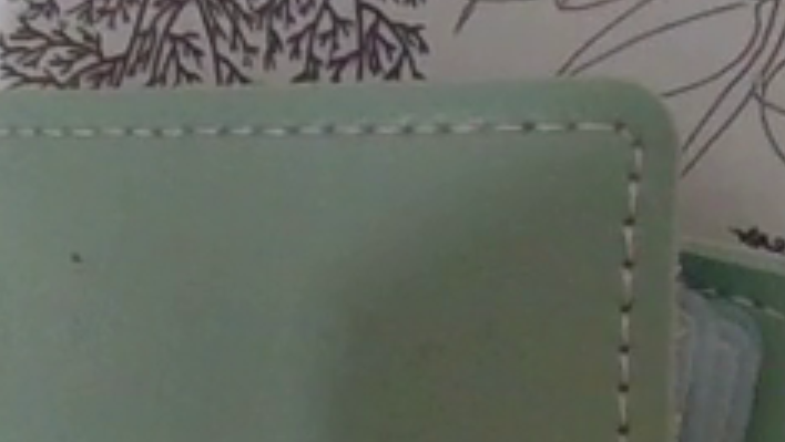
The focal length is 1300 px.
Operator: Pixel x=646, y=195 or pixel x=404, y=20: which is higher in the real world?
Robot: pixel x=646, y=195
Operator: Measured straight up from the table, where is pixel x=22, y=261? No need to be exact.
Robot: about 0.02 metres
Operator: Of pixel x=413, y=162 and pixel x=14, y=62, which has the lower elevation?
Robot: pixel x=14, y=62
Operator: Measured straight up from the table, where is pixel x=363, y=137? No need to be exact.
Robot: about 0.02 metres
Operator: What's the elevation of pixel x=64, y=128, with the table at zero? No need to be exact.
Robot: about 0.02 metres
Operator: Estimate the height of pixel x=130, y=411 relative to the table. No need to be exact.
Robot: about 0.02 metres
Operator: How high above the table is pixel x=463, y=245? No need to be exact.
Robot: about 0.02 metres
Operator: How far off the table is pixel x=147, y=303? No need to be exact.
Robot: about 0.02 metres
